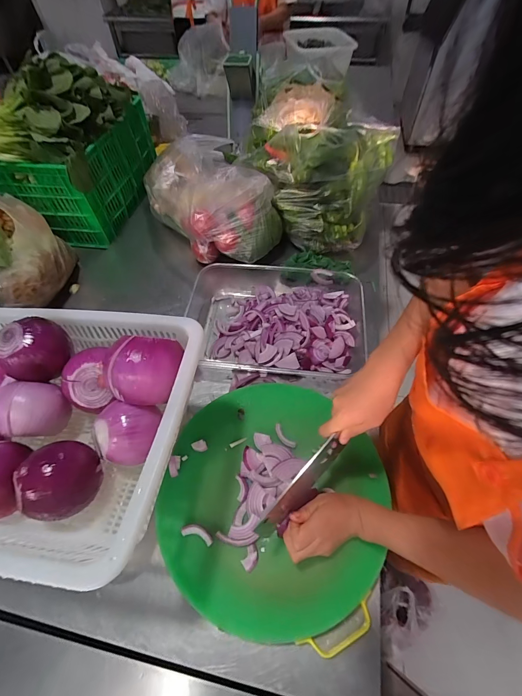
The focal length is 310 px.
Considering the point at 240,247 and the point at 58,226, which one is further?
the point at 58,226

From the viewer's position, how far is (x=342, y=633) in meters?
0.448

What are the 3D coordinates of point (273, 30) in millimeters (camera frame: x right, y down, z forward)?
(65, -1557, 1535)

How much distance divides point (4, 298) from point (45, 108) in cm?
49.6

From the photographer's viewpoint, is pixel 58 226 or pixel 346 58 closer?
pixel 58 226

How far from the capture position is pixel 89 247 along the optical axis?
1.004 metres

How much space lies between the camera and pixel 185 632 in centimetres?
45.3

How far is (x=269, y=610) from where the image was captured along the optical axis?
43.4cm

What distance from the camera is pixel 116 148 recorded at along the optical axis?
0.946 meters

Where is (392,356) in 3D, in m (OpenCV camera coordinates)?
(0.167, 0.011, 0.393)

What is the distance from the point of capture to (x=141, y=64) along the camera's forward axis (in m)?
1.594

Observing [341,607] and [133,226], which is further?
[133,226]

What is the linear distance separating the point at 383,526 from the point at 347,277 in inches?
21.15

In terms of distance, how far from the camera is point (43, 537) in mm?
377

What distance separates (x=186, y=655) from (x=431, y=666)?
3.671 feet

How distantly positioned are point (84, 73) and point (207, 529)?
3.809 feet

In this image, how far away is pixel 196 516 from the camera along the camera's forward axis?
50.6 centimetres

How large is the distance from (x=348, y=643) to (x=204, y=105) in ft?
6.126

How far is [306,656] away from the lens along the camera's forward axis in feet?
1.453

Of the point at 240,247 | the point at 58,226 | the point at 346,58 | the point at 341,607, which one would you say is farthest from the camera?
the point at 346,58

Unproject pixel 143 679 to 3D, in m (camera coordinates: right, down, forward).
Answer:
(-0.161, 0.460, 0.436)

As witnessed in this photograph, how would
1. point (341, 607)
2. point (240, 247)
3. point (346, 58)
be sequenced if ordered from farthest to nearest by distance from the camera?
point (346, 58)
point (240, 247)
point (341, 607)

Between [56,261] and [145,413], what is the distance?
26.33 inches
